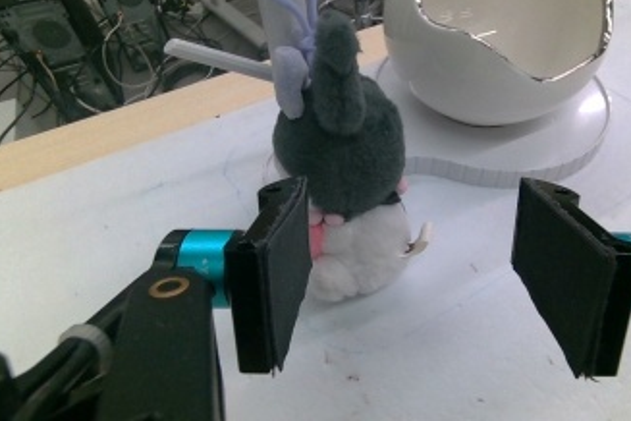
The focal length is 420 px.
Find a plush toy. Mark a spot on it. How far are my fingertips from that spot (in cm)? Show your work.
Where the fingertips would meet: pixel (408, 217), depth ≈ 11.4 cm
Plush toy: pixel (340, 140), depth ≈ 16.0 cm
Forward = object depth - fingertip depth = 16.0 - 11.4 = 4.6 cm
Right of the fingertips ≈ -2.2 cm
Down from the fingertips ≈ -2.6 cm
Straight-line distance = √(forward² + right² + down²) = √(4.6² + (-2.2)² + (-2.6)²) = 5.7 cm
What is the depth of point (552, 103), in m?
0.24
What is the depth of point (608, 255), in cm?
7.3
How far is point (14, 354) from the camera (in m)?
0.20
